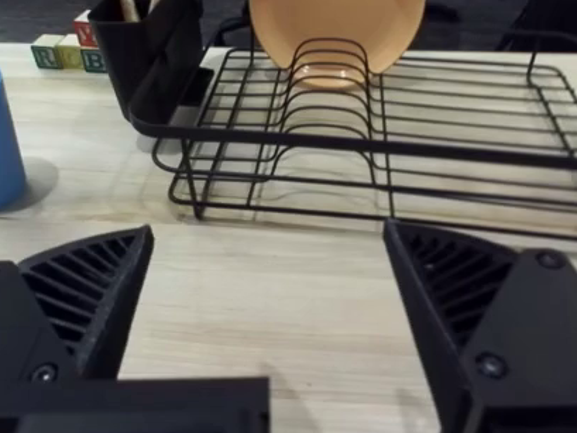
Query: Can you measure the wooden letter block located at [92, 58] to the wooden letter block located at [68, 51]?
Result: ~3.0 cm
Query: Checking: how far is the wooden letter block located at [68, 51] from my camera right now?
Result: ~59.4 cm
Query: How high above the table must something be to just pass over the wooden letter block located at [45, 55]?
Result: ~3.0 cm
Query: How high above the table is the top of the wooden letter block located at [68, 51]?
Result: ~3.1 cm
